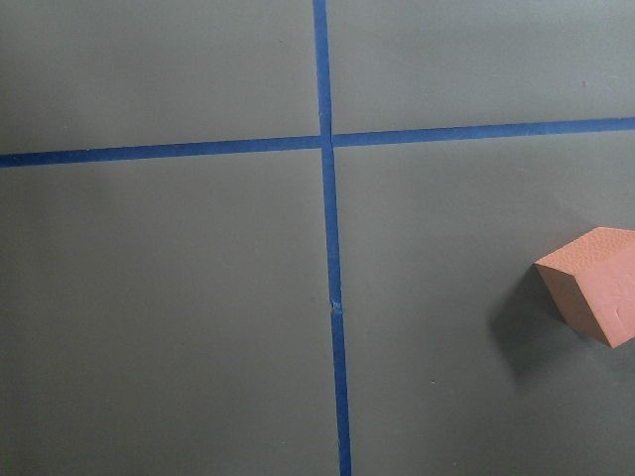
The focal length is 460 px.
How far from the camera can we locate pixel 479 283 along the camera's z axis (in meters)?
0.38

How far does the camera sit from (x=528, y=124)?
0.37m

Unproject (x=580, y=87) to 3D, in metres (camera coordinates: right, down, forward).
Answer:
(0.208, -0.121, 0.364)

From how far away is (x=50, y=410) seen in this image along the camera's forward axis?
1.261ft

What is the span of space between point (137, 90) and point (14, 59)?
0.322 ft

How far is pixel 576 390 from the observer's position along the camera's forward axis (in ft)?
1.27

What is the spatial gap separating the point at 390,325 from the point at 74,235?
0.872 feet

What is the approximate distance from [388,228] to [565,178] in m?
0.15

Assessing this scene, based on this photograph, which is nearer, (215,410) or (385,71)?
(385,71)

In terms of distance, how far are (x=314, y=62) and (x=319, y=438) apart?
307mm

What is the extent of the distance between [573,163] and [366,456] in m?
0.30

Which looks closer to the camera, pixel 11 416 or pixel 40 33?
pixel 40 33

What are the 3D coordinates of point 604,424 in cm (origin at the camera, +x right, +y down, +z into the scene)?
(24.4, 15.7, 39.1)

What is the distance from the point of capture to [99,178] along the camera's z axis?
14.42 inches

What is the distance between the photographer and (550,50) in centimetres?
36.1

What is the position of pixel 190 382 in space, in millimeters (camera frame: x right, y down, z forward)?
(-105, 118, 383)

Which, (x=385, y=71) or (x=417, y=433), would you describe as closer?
(x=385, y=71)

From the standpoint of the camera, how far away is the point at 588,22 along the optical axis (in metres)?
0.36

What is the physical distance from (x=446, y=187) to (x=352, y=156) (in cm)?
8.0

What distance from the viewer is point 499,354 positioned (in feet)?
1.26

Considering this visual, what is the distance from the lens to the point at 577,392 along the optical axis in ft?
1.27
